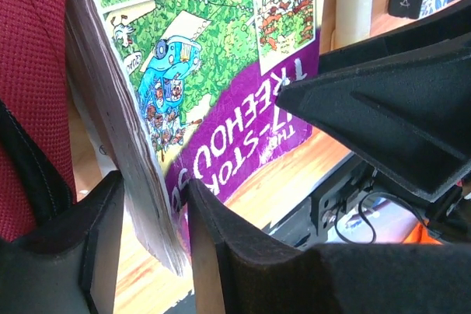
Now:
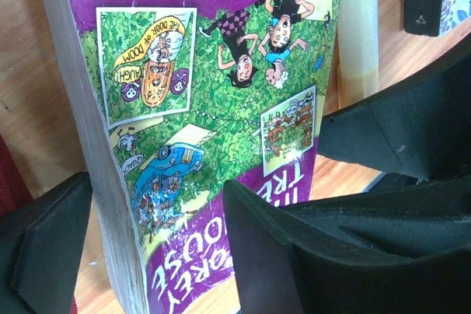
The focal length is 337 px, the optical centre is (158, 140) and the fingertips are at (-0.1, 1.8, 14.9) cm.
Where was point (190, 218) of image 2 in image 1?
[196, 128]
